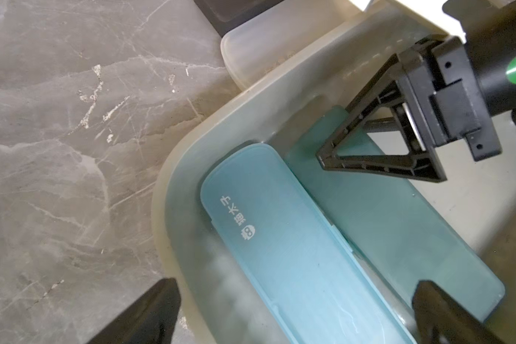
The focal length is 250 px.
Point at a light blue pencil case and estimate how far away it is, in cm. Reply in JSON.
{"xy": [350, 338], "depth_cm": 18.5}
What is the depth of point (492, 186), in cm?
25.1
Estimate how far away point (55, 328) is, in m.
0.187
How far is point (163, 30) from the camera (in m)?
0.259
